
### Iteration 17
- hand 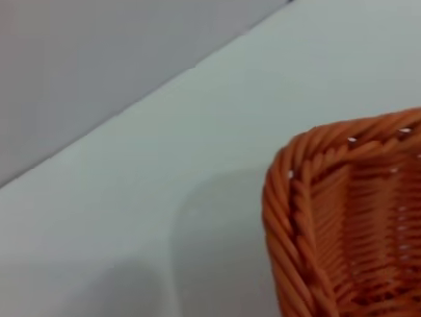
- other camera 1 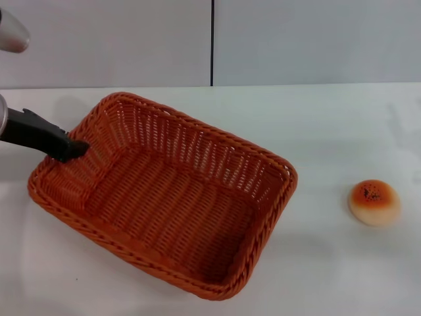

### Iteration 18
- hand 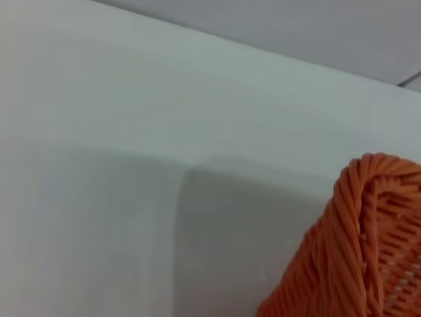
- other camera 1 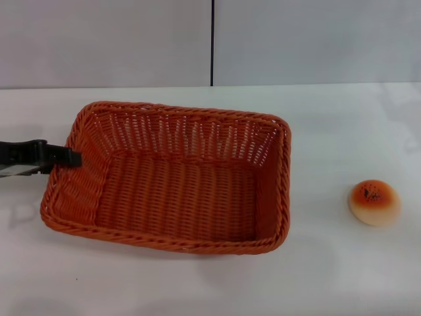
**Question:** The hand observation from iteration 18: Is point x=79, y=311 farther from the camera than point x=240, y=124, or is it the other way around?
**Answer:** point x=240, y=124

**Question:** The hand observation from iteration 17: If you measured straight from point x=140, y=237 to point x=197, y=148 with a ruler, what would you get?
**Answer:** ~6.5cm

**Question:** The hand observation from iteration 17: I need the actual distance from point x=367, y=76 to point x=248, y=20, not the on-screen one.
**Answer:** ~8.5cm

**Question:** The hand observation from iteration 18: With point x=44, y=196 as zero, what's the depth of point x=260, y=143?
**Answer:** ~9.7cm

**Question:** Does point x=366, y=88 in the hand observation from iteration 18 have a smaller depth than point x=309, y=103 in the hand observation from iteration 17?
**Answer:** no

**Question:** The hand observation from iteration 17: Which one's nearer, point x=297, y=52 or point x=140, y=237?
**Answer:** point x=140, y=237

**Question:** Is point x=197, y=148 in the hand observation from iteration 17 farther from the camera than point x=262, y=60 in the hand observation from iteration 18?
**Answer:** no

